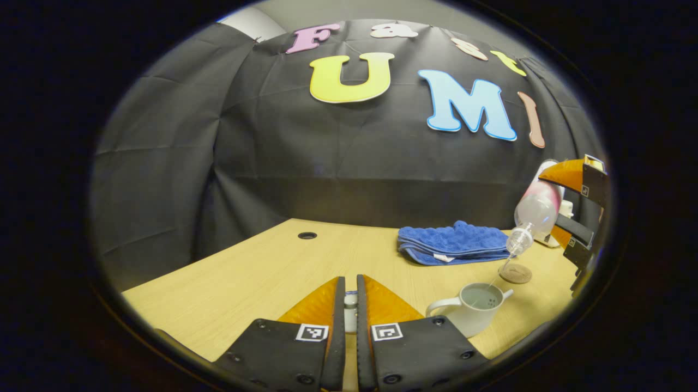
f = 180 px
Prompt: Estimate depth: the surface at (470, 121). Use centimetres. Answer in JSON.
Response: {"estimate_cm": 44.0}

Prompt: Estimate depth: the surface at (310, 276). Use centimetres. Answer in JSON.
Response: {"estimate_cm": 28.3}

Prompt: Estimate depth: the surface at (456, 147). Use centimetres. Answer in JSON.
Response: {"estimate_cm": 47.5}

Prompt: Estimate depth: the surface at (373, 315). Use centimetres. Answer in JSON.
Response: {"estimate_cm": 7.8}

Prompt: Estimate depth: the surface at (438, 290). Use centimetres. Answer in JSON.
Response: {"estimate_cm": 23.4}

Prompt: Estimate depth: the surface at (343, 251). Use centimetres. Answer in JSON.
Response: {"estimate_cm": 41.2}

